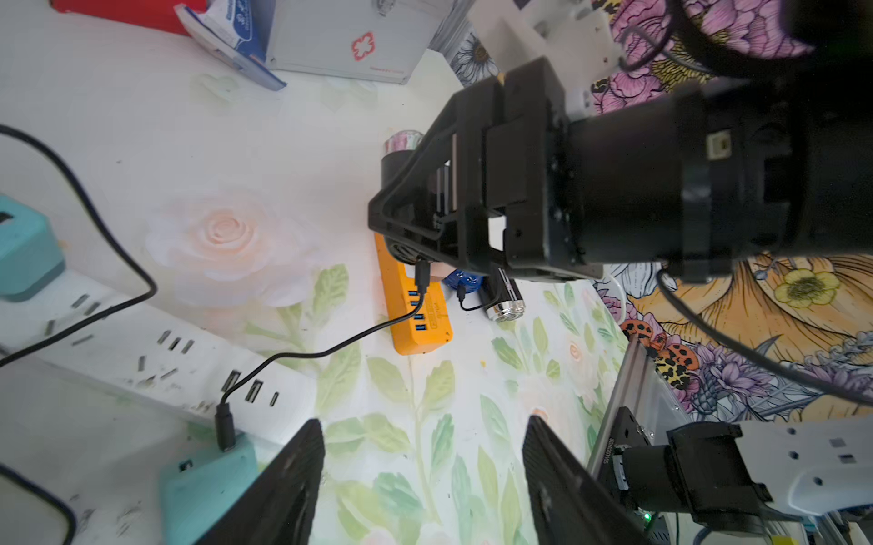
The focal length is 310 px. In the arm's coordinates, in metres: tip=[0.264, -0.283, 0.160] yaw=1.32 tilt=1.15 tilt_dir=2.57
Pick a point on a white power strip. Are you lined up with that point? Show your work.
White power strip: pixel (141, 353)
Where the gripper would land, going straight down: (291, 458)
Offset right in the picture: about -0.096 m
Offset up in the picture: about 0.044 m
Picture right, in the arm's axes = (cos(yaw), sin(yaw)) = (cos(1.32), sin(1.32)) = (0.248, 0.969)
Picture up, in the arm's axes = (-sin(yaw), cos(yaw)) = (-0.969, 0.248)
Move = offset right * picture right + offset up * picture up = -0.096 * (0.248, 0.969) + 0.044 * (-0.969, 0.248) = (-0.066, -0.082) m
Target = tip + move = (0.264, -0.283) + (-0.066, -0.082) = (0.198, -0.365) m
Length of the move = sqrt((-0.066)^2 + (-0.082)^2) = 0.105 m
Lined up (within 0.02 m)? 0.105 >= 0.02, so no
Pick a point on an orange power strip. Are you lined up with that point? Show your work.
Orange power strip: pixel (423, 334)
Where the gripper would land, going straight down: (291, 458)
Offset right in the picture: about 0.087 m
Offset up in the picture: about 0.092 m
Picture right, in the arm's axes = (cos(yaw), sin(yaw)) = (cos(1.32), sin(1.32)) = (0.248, 0.969)
Picture up, in the arm's axes = (-sin(yaw), cos(yaw)) = (-0.969, 0.248)
Move = offset right * picture right + offset up * picture up = 0.087 * (0.248, 0.969) + 0.092 * (-0.969, 0.248) = (-0.068, 0.107) m
Target = tip + move = (0.264, -0.283) + (-0.068, 0.107) = (0.196, -0.176) m
Length of the move = sqrt((-0.068)^2 + 0.107^2) = 0.127 m
Lined up (within 0.02 m)? 0.127 >= 0.02, so no
